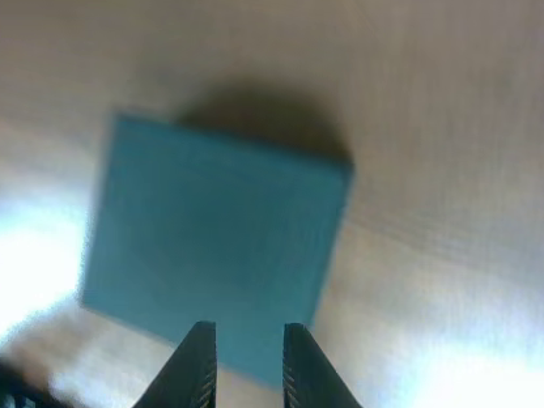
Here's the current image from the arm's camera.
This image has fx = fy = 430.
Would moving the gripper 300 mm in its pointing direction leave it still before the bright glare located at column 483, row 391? no
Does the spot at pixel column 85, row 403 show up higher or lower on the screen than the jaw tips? The spot at pixel column 85, row 403 is lower in the frame.
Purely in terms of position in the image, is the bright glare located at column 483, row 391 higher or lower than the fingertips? In the image, the bright glare located at column 483, row 391 appears lower than the fingertips.
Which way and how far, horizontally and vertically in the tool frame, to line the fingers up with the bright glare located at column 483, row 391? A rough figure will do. Move 20 cm right and 23 cm down.
